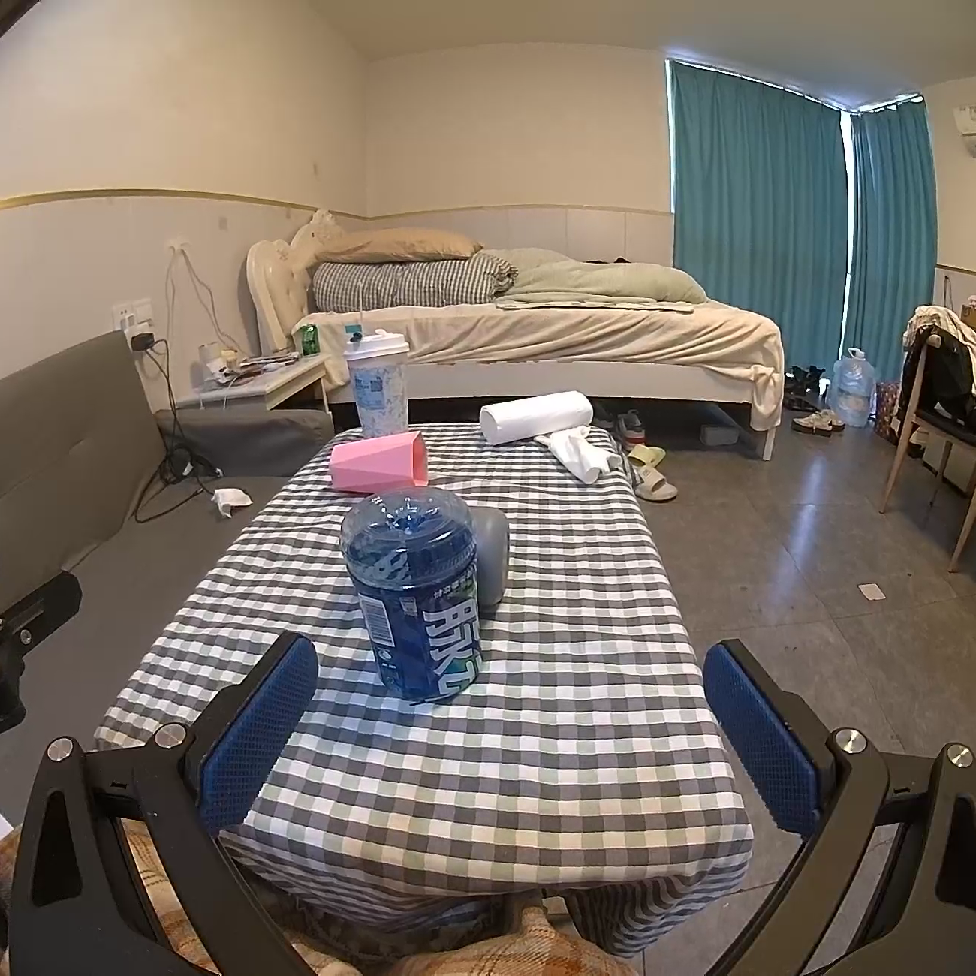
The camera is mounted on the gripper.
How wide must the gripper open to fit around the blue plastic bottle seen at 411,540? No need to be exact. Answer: 6 cm
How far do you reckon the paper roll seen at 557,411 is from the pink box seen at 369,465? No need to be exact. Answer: 26 cm
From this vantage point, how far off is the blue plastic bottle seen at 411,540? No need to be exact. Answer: 21 cm
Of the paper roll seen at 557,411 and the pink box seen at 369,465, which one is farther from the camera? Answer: The paper roll
